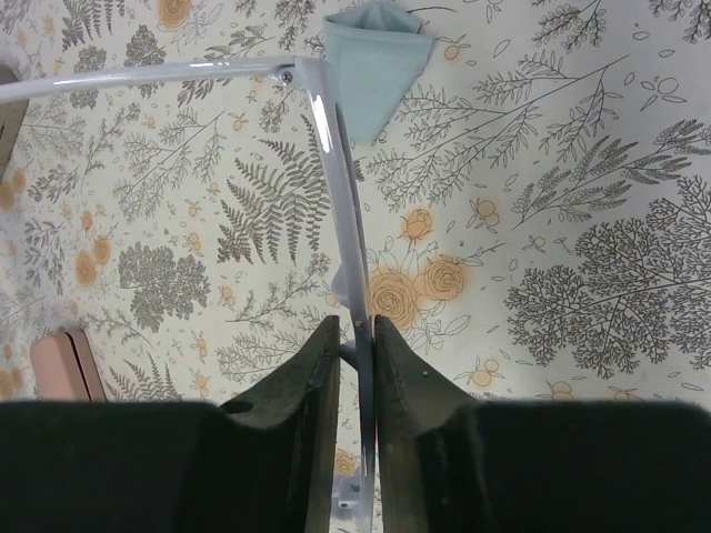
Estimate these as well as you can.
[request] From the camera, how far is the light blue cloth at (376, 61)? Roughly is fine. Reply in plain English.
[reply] The distance from the camera to the light blue cloth at (376, 61) is 27cm.
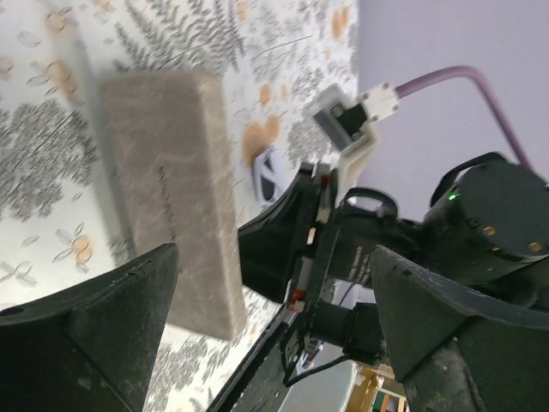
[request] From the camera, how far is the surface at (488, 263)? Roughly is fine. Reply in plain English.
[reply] The distance from the camera to the surface at (488, 263) is 18cm.
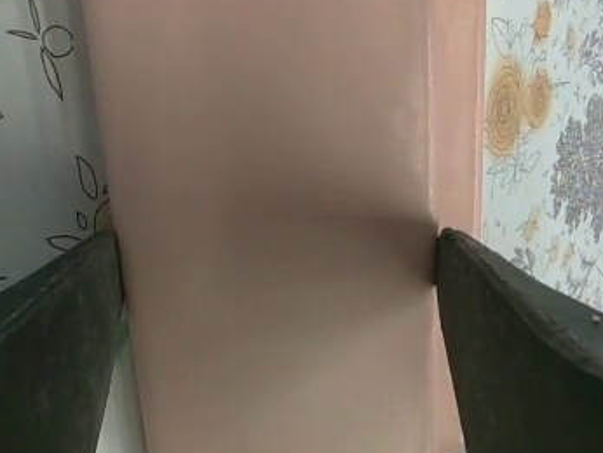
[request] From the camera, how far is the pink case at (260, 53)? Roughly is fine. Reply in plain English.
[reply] The distance from the camera to the pink case at (260, 53) is 13cm.
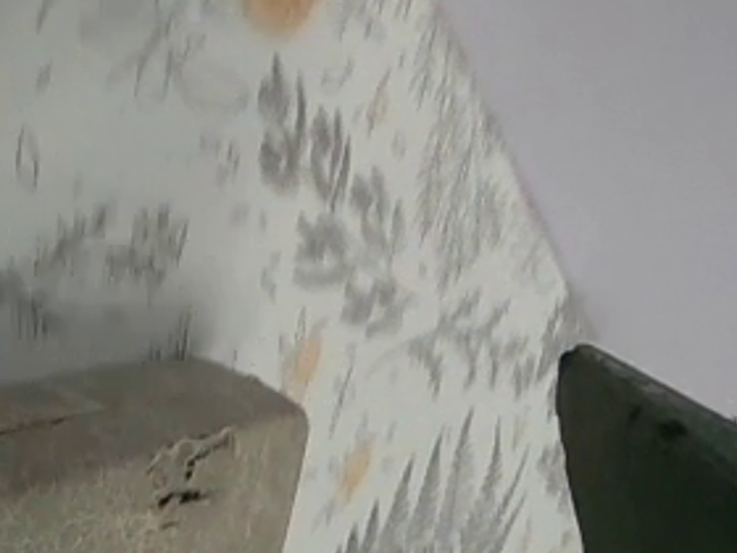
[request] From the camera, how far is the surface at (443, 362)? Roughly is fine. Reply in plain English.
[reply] The distance from the camera to the surface at (443, 362) is 34cm.
